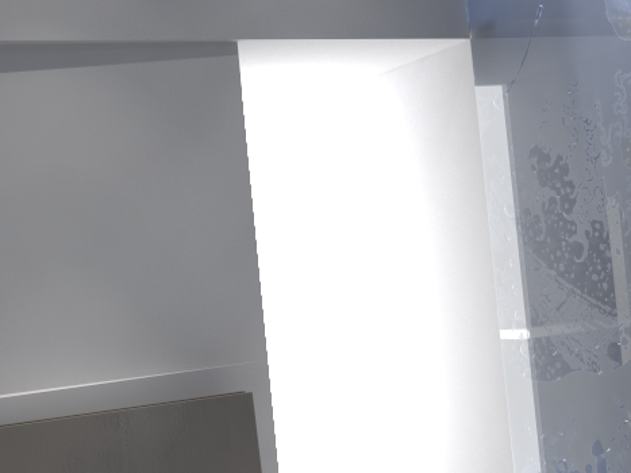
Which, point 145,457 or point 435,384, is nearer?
point 145,457

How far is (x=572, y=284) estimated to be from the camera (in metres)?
4.10

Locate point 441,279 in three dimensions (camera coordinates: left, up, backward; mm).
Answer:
(-505, -172, -4866)

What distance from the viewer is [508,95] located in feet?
14.2

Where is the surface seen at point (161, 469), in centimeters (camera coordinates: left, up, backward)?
(47, -72, -366)

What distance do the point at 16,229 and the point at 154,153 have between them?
1.73 feet

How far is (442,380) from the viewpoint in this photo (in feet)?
16.1

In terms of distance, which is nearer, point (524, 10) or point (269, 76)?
point (524, 10)

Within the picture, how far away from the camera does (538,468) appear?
4.35 m

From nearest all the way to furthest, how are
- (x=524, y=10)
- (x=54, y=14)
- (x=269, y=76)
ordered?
(x=54, y=14), (x=524, y=10), (x=269, y=76)

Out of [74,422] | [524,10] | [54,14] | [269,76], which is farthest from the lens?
[269,76]

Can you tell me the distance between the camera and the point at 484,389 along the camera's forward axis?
4.65 m

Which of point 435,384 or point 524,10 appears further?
point 435,384

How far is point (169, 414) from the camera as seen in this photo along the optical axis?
3694mm

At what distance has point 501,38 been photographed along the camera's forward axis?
4345mm

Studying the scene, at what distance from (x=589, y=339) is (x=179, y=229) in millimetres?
1418

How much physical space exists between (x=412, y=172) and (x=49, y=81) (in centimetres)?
174

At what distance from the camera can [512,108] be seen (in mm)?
4322

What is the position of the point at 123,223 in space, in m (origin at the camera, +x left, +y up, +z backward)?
(0.63, 0.04, -3.90)

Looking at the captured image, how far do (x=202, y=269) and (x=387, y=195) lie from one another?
141 centimetres

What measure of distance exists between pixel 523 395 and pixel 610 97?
3.80 feet

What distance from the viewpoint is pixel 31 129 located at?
3782 mm

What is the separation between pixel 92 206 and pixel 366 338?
1950 millimetres
